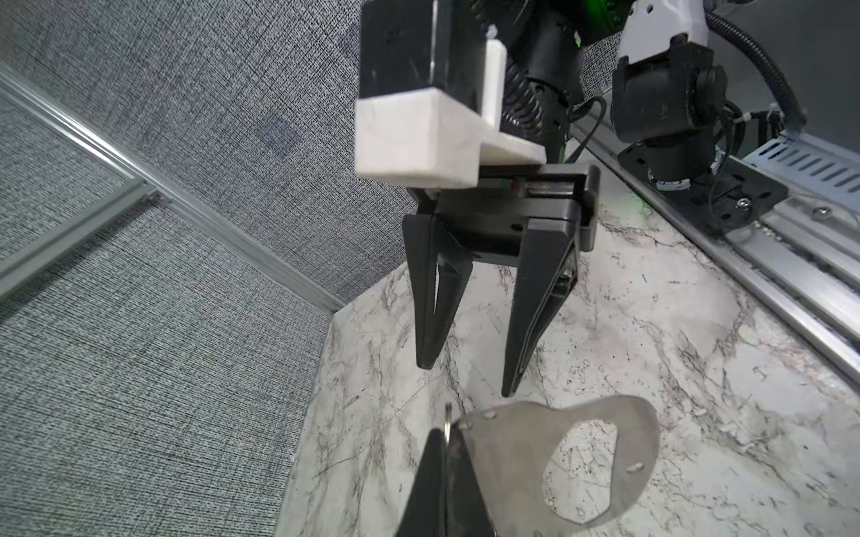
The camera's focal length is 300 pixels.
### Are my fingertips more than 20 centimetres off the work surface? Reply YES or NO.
YES.

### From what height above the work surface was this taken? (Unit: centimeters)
32.3 centimetres.

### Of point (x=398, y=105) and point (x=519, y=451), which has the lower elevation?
Point (x=519, y=451).

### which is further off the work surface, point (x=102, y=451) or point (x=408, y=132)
Point (x=408, y=132).

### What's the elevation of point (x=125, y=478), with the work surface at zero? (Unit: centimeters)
21.4 centimetres.

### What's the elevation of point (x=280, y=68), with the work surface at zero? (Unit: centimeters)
40.6 centimetres.

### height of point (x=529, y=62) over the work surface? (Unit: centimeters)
26.4 centimetres.

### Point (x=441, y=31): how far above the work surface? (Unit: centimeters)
31.4 centimetres.

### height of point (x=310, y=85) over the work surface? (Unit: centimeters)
35.8 centimetres.

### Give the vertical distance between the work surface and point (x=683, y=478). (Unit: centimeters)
0.0 centimetres.

